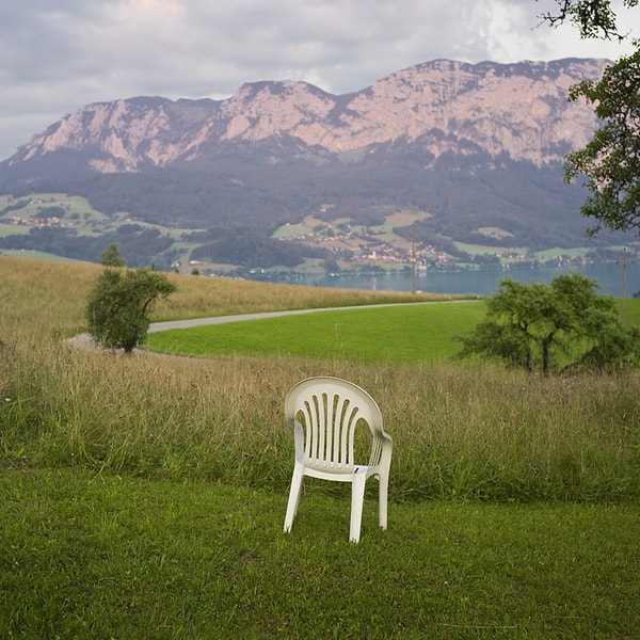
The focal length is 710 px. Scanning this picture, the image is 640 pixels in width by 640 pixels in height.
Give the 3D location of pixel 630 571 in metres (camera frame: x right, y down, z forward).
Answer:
(2.32, 1.87, 5.32)

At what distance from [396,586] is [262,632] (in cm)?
106

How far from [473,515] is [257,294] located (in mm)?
51516

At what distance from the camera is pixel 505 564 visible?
17.6ft

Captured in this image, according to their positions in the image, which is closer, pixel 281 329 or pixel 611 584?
pixel 611 584

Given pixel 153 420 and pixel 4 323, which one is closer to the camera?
pixel 153 420

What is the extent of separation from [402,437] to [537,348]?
22.2 m

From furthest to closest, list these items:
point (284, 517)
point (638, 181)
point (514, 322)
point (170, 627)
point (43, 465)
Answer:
point (514, 322) → point (638, 181) → point (43, 465) → point (284, 517) → point (170, 627)

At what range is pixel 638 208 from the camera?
48.0 feet

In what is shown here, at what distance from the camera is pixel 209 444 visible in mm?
7832

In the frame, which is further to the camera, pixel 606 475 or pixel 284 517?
pixel 606 475

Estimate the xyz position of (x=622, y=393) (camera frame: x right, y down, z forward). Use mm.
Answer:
(4639, 1121, 10938)

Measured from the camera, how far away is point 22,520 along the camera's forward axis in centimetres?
555

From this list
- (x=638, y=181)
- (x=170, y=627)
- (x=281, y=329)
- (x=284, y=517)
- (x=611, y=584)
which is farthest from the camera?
(x=281, y=329)

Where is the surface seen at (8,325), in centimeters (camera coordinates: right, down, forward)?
(-661, 12, 1511)

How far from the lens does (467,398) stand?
1098 cm

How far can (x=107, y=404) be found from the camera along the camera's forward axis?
8.42 meters

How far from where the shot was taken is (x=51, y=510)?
5863mm

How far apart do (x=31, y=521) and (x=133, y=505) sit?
2.81 ft

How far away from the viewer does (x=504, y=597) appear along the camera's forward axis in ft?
15.8

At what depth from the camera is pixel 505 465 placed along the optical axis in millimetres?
7527

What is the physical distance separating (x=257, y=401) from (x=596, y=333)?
18.5 meters

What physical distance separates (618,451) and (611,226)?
8.21m
